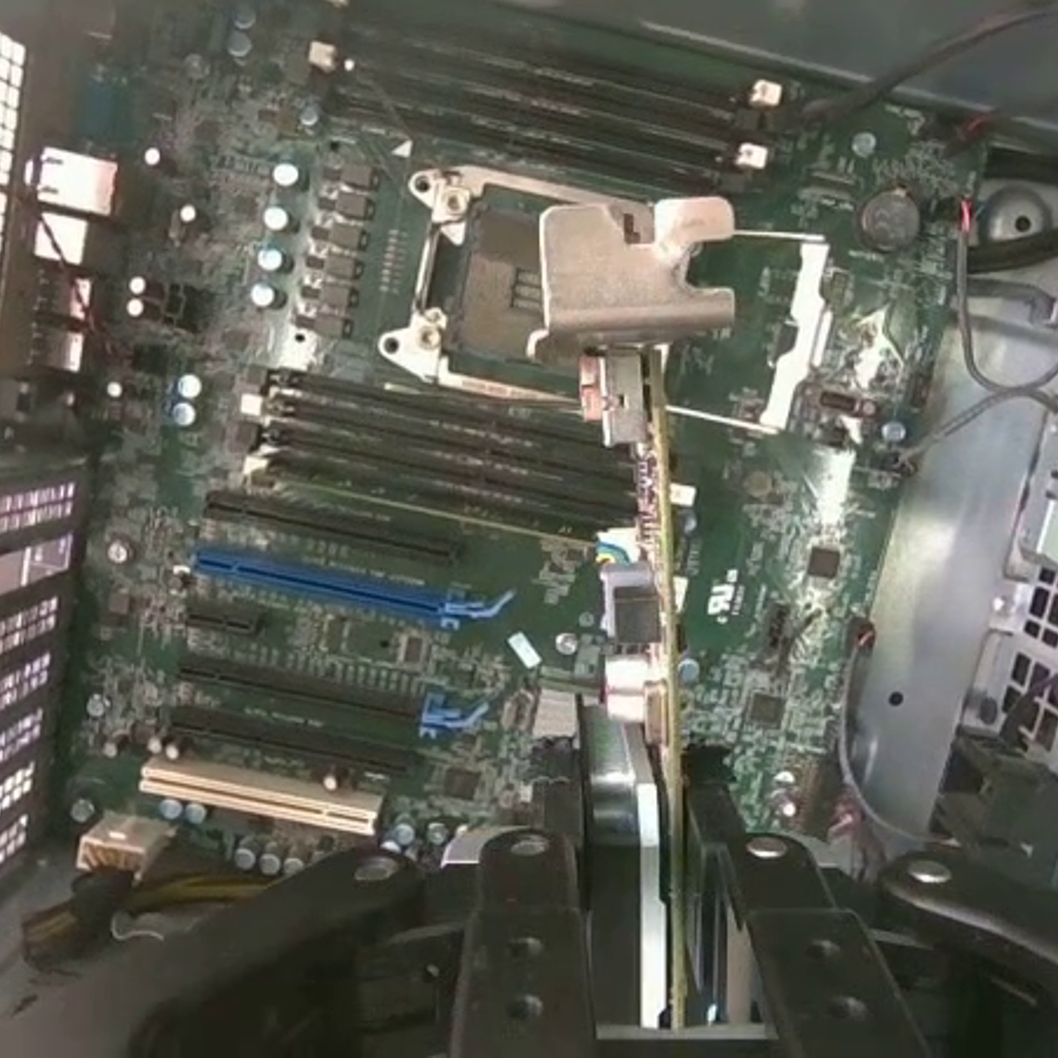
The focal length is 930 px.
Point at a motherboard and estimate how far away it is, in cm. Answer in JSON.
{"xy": [367, 512], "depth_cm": 33.0}
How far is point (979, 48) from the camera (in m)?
0.266
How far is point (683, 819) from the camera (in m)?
0.132
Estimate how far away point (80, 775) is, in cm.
34.1
